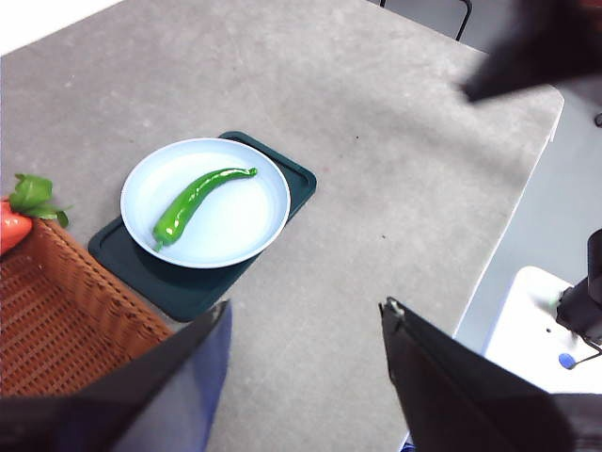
The real width of the plate at (241,217) is roughly 0.20 meters.
